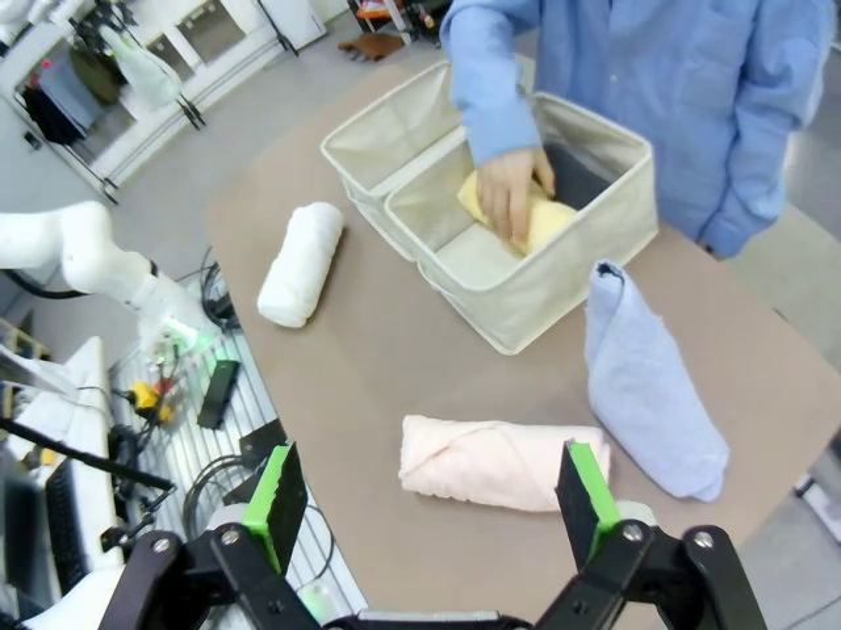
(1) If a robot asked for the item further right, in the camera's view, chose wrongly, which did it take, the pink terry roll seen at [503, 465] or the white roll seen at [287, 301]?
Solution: the white roll
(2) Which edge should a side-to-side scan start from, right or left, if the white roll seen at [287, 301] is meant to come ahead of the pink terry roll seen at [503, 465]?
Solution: left
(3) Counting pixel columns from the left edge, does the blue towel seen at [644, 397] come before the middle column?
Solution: no
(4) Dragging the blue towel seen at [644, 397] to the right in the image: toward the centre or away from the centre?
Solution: away from the centre
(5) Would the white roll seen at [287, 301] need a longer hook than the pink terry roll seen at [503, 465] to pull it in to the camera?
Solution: yes
